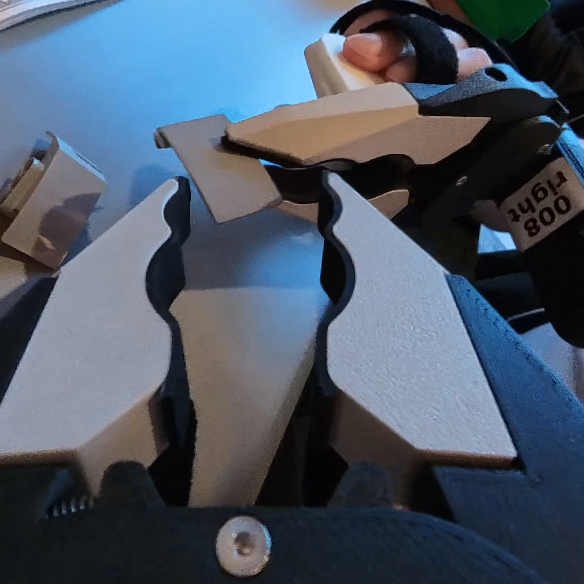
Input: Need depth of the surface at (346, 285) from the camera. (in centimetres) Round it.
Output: Somewhere near 10 cm.
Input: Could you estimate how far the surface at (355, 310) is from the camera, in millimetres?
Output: Estimated at 88 mm.
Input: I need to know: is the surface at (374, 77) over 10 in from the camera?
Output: No
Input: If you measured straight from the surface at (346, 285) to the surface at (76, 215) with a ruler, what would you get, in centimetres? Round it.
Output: Roughly 13 cm in a straight line.
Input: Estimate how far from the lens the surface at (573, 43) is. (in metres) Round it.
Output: Close to 0.96 m.
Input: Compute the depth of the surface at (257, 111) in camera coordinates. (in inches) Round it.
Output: Looks like 12 in.
